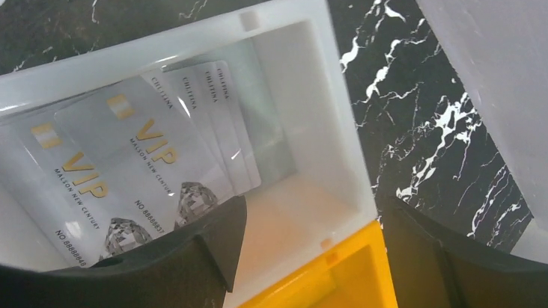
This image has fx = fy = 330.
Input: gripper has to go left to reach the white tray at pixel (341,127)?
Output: No
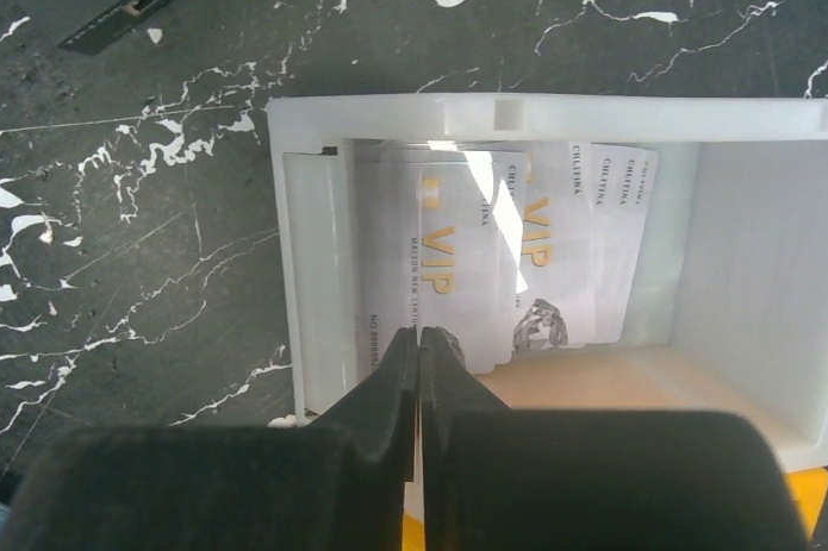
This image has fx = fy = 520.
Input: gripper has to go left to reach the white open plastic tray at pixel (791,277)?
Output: No
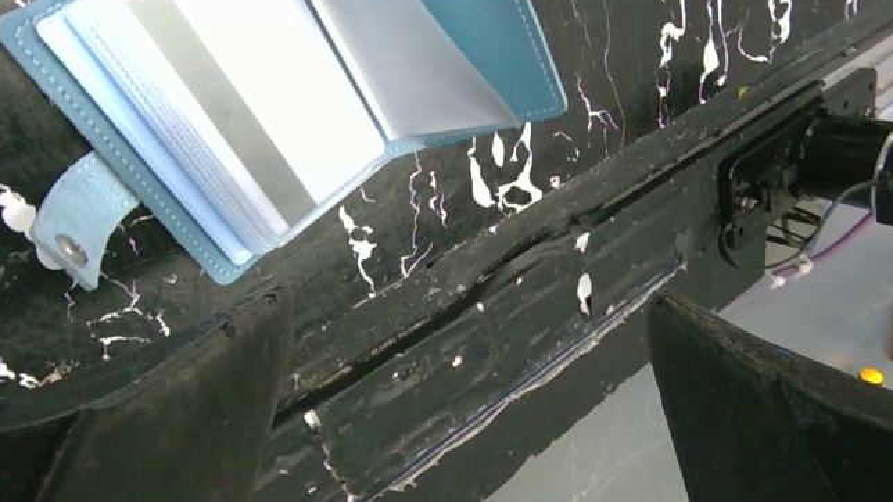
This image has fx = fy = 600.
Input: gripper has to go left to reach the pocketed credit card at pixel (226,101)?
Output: Yes
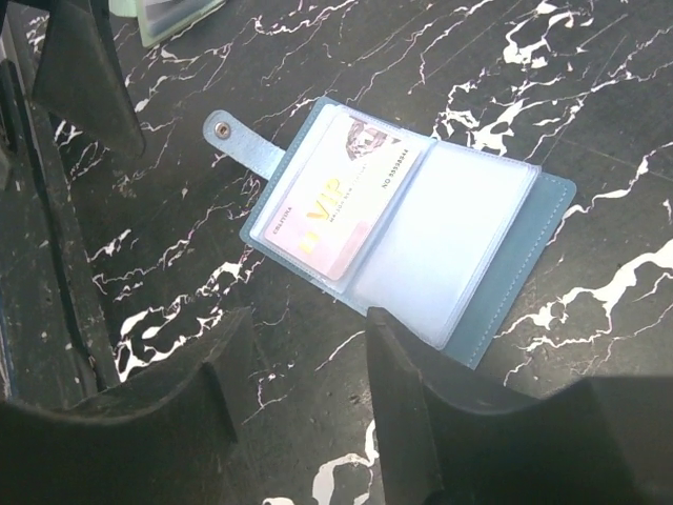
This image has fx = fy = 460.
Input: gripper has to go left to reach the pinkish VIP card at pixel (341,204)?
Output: No
